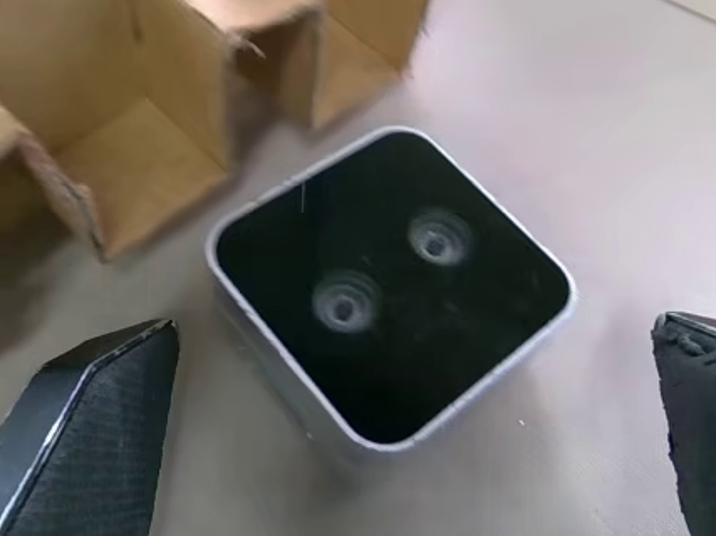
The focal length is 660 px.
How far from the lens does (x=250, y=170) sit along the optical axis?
126mm

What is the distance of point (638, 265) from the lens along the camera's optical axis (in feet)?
0.419

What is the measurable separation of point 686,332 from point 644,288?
0.115ft

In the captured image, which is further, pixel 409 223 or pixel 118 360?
pixel 409 223

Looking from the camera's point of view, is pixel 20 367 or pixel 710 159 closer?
pixel 20 367

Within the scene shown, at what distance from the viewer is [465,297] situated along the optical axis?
0.104 metres

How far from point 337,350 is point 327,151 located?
0.164ft

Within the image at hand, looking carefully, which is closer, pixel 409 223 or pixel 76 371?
pixel 76 371

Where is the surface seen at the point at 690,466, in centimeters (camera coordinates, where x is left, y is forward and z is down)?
(-4.5, 8.7, 2.7)

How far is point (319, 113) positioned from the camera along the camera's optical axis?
13.0 centimetres

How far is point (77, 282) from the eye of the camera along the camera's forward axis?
0.358 ft

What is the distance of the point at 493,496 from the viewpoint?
0.101 m

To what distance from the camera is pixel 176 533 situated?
9.2cm

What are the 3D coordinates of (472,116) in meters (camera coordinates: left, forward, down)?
(-0.024, 0.140, -0.032)

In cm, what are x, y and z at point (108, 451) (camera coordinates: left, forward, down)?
(2.9, 7.4, 2.1)

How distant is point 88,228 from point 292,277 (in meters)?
0.031

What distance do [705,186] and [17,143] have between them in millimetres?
131

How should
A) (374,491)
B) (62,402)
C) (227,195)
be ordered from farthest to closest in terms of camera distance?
(227,195) → (374,491) → (62,402)

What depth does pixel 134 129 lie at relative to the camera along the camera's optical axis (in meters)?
0.118

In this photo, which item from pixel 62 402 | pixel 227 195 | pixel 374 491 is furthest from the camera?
pixel 227 195

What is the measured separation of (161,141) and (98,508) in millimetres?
68

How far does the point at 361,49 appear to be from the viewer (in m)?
0.143
